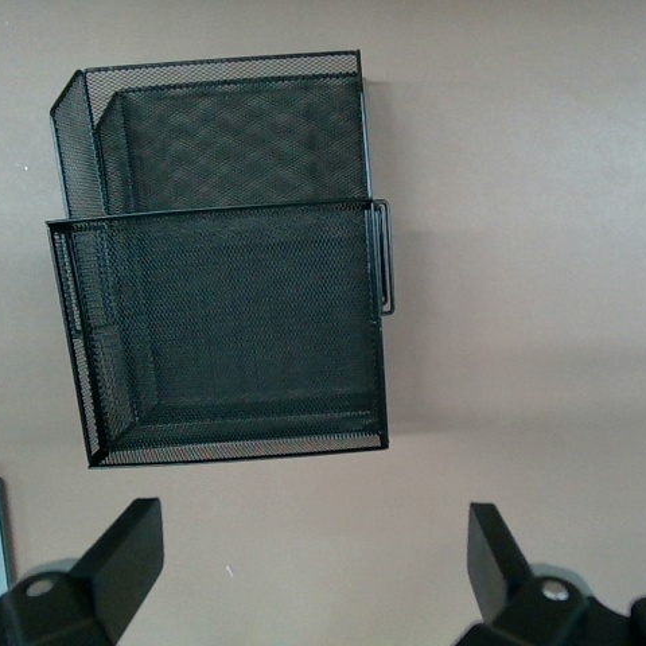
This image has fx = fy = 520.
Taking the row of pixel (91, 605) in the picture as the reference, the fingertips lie above it.
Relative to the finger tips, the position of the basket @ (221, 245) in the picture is higher.
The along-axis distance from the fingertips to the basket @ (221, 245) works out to 38.4 cm.
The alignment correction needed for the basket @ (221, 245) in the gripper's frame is 12.2 cm left and 9.8 cm up.
